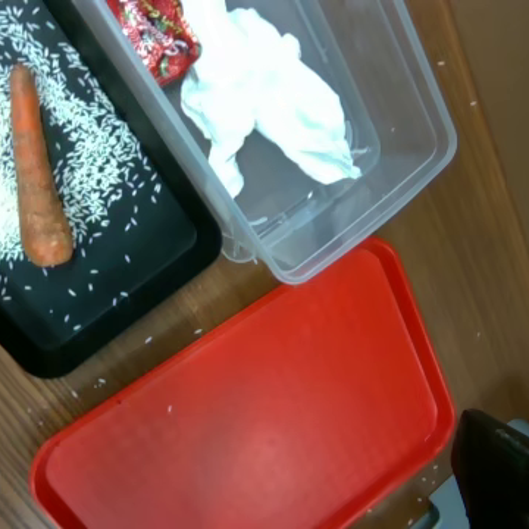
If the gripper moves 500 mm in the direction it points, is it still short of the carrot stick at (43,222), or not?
No.
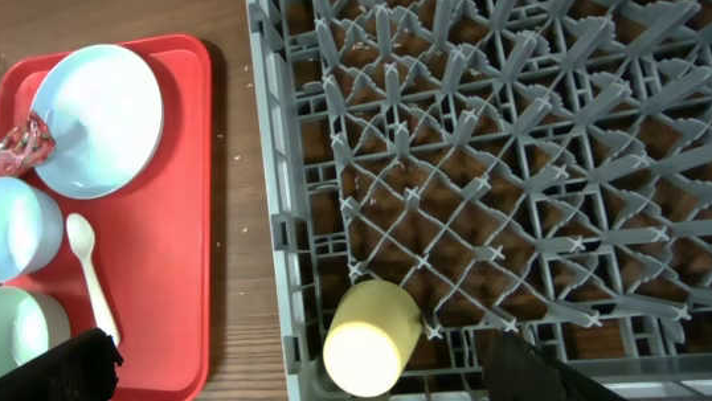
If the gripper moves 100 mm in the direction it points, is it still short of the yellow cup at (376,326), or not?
Yes.
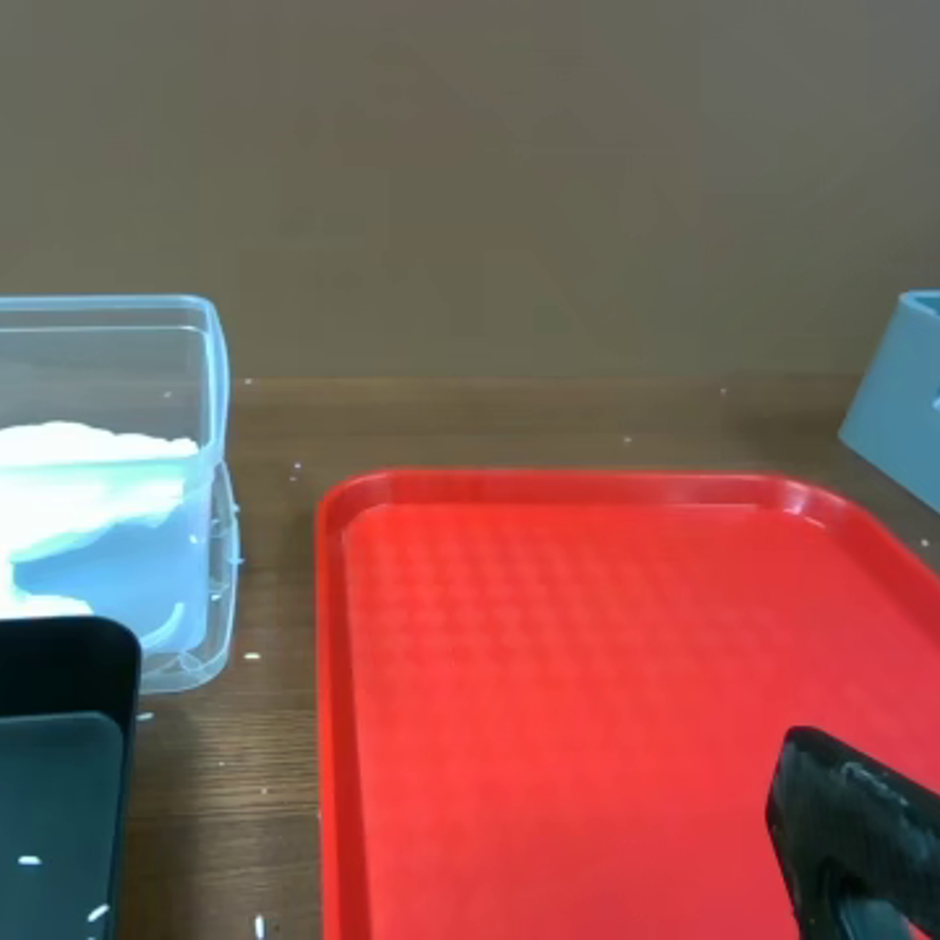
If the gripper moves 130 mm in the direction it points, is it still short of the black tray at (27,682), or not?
Yes.
